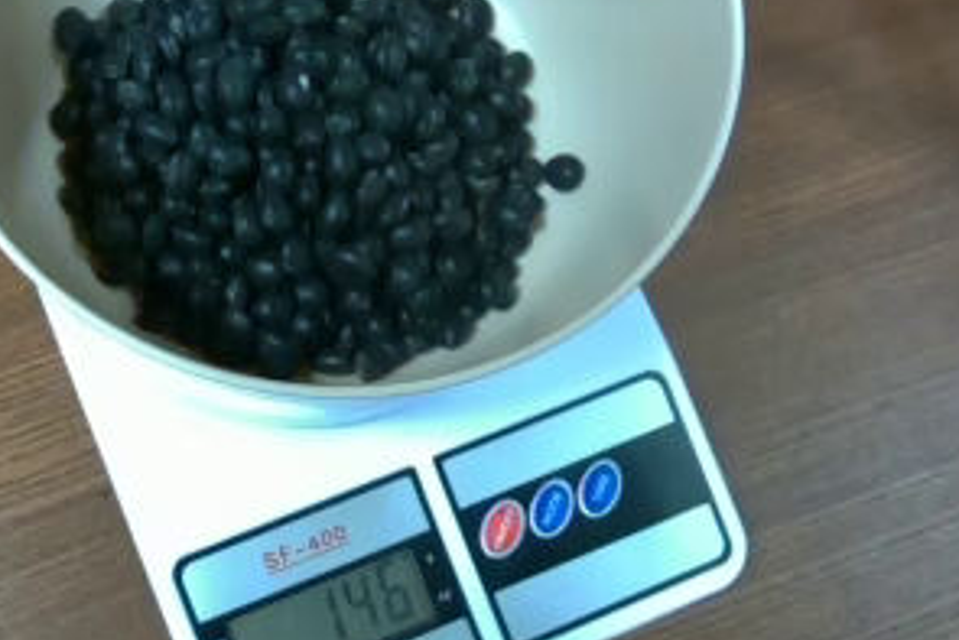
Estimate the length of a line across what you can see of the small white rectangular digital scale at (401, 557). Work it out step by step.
True span ~ 15.1 cm
Opposite edges: (141, 554), (666, 344)
Apparent span = sqrt((666 - 141)**2 + (554 - 344)**2) = 565 px
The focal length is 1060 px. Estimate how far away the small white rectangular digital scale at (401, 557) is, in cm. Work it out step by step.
Depth = focal length * true span / apparent span = 1060 * 15.1 / 565 = 28.3 cm
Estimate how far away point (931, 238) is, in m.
0.32
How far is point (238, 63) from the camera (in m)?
0.25
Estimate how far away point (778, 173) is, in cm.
32.4
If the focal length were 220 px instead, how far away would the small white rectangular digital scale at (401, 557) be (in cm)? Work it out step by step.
Depth = focal length * true span / apparent span = 220 * 15.1 / 565 = 5.9 cm
